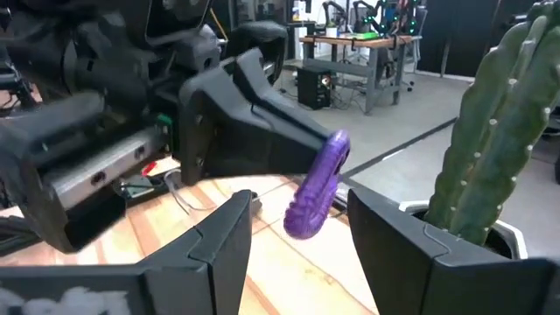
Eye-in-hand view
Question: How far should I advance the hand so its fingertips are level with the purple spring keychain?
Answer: 0.011 meters.

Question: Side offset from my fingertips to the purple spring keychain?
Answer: Right 0.004 meters.

